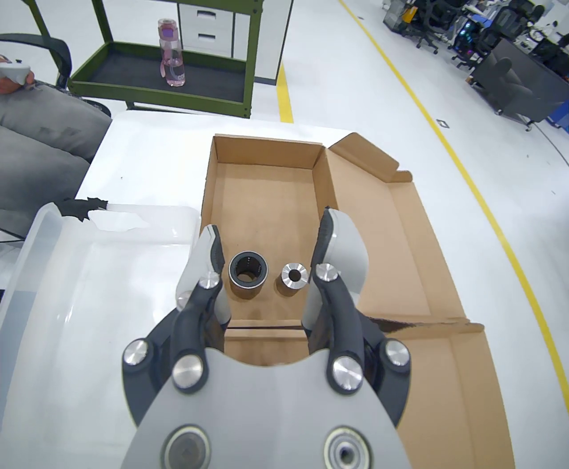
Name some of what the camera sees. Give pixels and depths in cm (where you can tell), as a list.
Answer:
- smaller silver bushing (292, 277): 31.1 cm
- dark bearing sleeve (248, 270): 31.4 cm
- clear plastic bin (66, 284)

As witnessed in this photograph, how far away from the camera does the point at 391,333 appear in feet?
0.832

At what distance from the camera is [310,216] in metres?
0.409

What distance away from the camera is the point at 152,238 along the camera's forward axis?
333mm

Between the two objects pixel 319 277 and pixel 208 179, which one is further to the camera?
pixel 208 179

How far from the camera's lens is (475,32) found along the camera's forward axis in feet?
9.043

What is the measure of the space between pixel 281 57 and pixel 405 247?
5.764 ft

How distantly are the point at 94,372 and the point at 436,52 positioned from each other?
4791 mm

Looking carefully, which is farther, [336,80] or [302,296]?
[336,80]

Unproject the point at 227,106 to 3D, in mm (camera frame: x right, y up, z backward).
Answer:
(-186, 440, -767)

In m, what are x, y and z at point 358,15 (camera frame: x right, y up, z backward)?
(1.319, 3.406, -3.167)

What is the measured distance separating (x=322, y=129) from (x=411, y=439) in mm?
594

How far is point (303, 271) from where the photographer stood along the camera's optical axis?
304 mm

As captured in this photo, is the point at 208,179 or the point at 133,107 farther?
the point at 133,107

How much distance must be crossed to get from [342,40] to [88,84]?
2898mm

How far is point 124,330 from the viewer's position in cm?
28.4

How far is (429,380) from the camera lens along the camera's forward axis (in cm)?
28.0

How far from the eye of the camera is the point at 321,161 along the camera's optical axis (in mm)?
426
